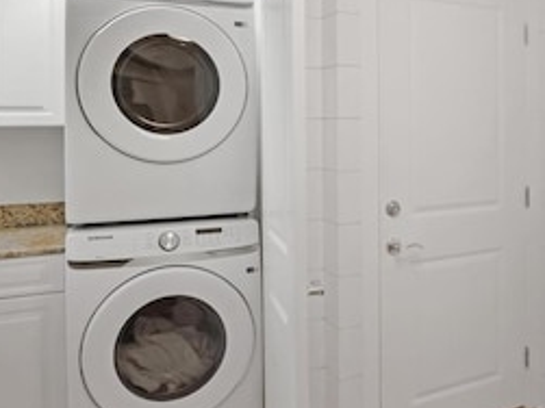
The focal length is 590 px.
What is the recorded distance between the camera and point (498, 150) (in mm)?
2527

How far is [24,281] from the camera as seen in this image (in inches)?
99.5

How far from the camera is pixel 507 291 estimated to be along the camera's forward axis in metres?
2.64

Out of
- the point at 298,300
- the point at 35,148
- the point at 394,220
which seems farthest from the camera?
the point at 35,148

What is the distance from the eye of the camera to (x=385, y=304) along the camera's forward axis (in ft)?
8.05

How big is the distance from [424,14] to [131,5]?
1158 millimetres

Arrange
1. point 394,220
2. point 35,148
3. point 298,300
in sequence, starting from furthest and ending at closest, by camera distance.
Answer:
point 35,148
point 394,220
point 298,300

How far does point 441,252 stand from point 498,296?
39 cm

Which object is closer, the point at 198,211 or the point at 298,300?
the point at 298,300

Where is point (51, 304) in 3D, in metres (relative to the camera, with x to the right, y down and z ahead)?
(-0.80, 0.36, 2.56)

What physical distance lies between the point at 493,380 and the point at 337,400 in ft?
2.55

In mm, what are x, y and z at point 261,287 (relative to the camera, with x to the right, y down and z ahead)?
(-16, 323, 2527)

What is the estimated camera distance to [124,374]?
8.04 ft

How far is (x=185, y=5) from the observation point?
2.37 metres

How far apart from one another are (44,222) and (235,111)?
1.12 m

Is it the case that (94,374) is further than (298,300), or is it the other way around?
(94,374)

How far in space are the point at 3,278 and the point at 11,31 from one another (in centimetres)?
94

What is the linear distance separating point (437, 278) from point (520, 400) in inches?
31.1

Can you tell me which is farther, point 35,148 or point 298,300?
point 35,148

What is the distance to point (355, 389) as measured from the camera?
2444mm

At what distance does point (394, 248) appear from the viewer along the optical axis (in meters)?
2.42

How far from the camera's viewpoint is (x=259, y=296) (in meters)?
2.54

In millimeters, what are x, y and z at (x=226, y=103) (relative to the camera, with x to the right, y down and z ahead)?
(-166, -421, 2464)
